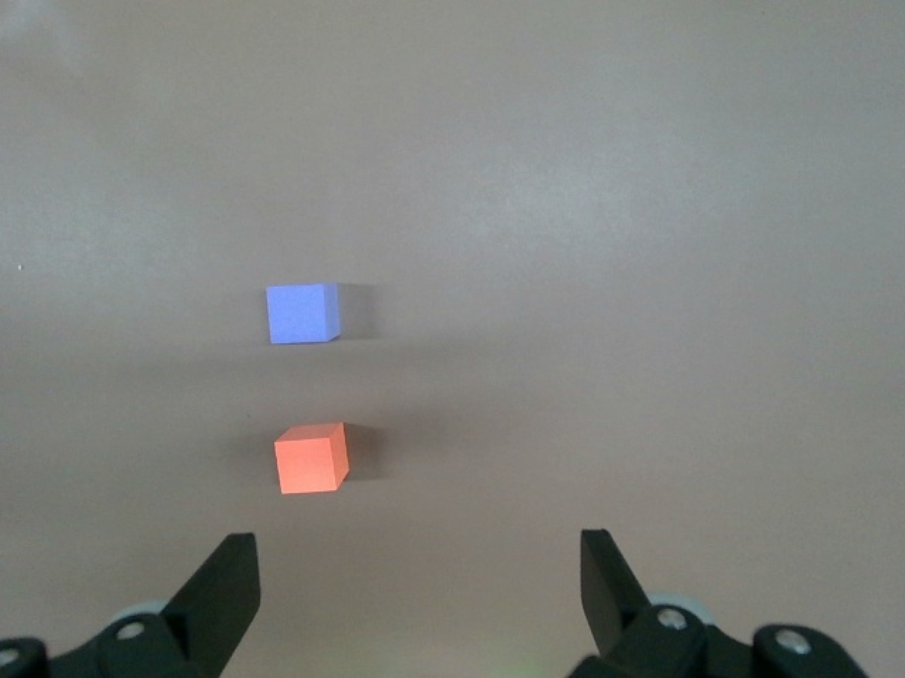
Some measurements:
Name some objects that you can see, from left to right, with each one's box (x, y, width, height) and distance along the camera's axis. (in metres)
1. blue cube: [266, 282, 75, 63], 0.561 m
2. orange cube: [274, 422, 75, 72], 0.590 m

